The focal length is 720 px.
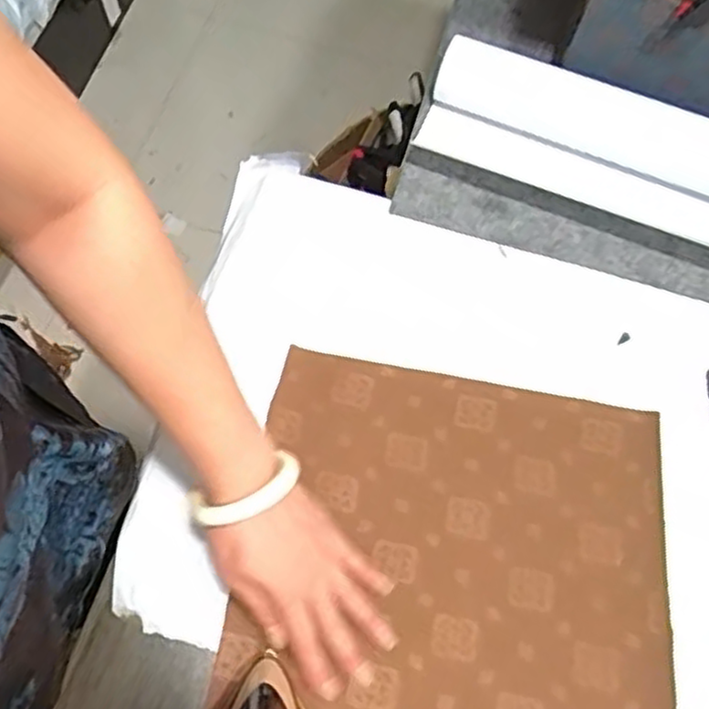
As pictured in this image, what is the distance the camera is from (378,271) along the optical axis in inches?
29.05

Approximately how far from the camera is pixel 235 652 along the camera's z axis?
55.6 cm

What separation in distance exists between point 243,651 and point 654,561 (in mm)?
341

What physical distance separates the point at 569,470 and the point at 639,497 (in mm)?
61

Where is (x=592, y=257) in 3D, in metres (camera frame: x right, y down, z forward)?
(0.233, -0.095, 0.715)

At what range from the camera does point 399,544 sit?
0.60m

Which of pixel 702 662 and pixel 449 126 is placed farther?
pixel 449 126

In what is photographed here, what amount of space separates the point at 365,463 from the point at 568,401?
0.19 m

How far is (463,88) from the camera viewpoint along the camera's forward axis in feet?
2.42

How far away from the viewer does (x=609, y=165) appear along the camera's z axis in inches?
29.40

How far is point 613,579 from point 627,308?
25.1cm

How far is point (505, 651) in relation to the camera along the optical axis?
576 millimetres

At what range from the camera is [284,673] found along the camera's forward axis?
0.54 metres

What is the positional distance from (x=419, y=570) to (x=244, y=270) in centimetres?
33.9

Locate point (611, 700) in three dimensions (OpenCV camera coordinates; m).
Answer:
(0.195, 0.262, 0.565)

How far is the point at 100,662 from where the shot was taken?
546 mm

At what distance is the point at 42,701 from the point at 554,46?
759 millimetres

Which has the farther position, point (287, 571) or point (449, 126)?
point (449, 126)

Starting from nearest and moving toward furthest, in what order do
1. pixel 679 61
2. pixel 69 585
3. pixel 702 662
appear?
pixel 69 585 → pixel 702 662 → pixel 679 61

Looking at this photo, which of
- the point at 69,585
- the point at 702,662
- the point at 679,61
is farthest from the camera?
the point at 679,61

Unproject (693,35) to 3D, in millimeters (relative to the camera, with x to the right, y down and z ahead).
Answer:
(315, -297, 676)

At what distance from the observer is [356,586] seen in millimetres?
558

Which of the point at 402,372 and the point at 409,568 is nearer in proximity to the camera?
the point at 409,568
